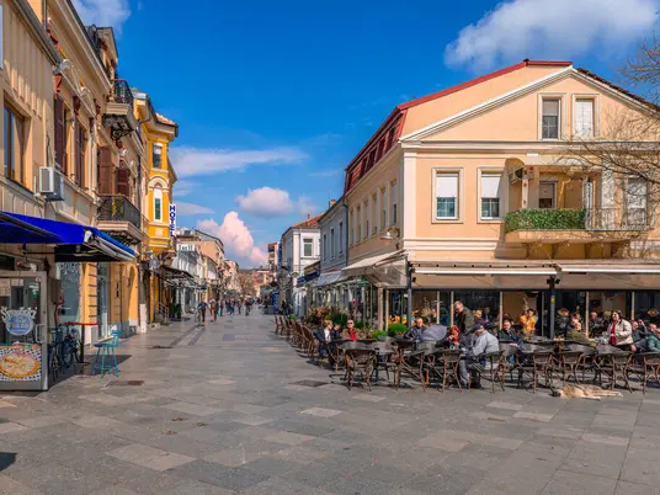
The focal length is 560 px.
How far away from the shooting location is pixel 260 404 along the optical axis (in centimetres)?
908

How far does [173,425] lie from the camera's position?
7537 mm

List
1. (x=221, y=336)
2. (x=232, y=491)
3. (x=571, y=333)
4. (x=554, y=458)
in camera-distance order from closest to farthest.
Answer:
(x=232, y=491) < (x=554, y=458) < (x=571, y=333) < (x=221, y=336)

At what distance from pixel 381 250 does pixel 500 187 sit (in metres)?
5.58

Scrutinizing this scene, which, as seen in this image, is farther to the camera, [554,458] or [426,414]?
[426,414]

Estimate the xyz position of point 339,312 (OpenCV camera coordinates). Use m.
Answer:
(0.37, 2.62, 22.78)

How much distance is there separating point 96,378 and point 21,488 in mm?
6635

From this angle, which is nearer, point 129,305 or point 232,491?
point 232,491

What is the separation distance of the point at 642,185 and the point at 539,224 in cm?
412

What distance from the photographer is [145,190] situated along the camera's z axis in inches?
1161

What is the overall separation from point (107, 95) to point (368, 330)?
12.5m

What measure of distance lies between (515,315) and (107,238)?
45.0ft

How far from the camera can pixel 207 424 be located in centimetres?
766

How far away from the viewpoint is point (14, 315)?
9.65 m

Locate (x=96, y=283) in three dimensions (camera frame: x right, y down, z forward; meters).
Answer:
(-7.84, 1.22, 18.69)

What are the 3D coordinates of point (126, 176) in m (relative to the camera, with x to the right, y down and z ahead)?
(-8.12, -2.82, 22.17)

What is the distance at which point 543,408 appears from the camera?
30.7 feet

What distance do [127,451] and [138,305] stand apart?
71.6ft

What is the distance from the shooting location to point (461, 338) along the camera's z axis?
12.4 metres

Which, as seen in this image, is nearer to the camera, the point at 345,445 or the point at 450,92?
the point at 345,445

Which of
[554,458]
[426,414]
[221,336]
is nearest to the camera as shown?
[554,458]

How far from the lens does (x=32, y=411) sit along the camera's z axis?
26.8 feet

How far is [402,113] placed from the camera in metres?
20.7
